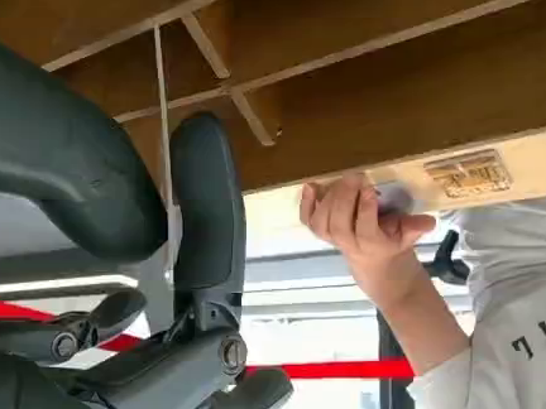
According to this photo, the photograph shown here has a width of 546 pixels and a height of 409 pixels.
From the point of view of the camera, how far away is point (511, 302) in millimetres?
810

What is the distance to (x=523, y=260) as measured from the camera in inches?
32.98

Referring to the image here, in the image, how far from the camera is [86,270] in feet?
11.490

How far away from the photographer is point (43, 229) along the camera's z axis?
320.1 centimetres

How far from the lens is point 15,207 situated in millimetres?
2853

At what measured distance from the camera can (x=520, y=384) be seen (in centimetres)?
76.0

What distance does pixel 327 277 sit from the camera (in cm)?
369.3

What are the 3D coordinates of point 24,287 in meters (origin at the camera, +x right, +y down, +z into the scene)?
(-1.751, 0.581, 3.624)

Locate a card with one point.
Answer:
(164, 114)

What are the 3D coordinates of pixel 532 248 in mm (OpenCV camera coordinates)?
(364, 64, 834)

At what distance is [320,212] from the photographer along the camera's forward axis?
1.784ft
